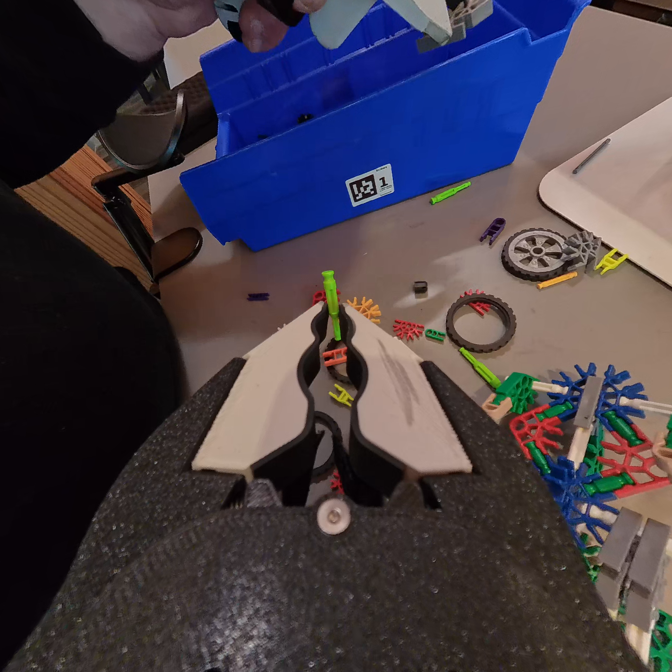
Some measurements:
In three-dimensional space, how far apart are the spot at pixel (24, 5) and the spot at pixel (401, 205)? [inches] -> roughly 10.9 inches
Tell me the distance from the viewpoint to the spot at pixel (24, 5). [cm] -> Roughly 16.4 centimetres.
